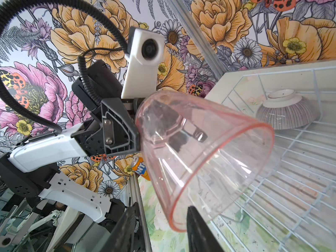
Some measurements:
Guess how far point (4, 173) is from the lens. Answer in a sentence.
That's 29.0 cm.
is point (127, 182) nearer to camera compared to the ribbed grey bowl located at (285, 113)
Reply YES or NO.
NO
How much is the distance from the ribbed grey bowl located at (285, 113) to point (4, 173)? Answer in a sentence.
It comes to 62.9 cm.
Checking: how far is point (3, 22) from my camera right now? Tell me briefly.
Depth: 11.5 cm.
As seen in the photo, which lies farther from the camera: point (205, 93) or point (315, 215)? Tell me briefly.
Point (205, 93), by depth.
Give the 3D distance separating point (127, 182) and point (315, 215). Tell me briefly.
Roughly 76.2 cm.
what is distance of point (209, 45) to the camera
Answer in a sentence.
It's about 74.2 cm away.
